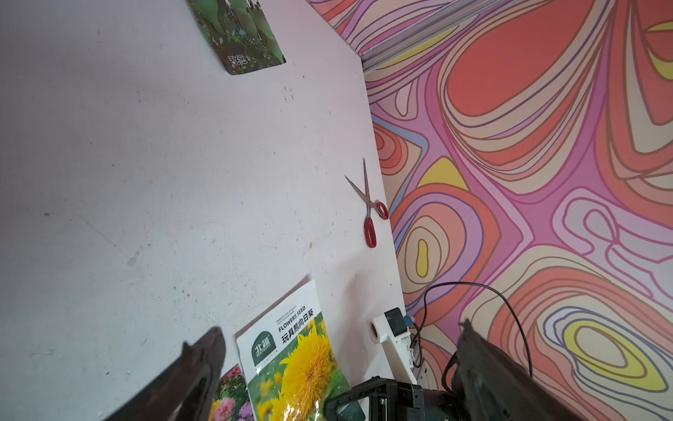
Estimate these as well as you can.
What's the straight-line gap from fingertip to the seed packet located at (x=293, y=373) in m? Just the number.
0.20

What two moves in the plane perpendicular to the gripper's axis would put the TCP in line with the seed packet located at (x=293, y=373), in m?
0.05 left, then 0.18 down

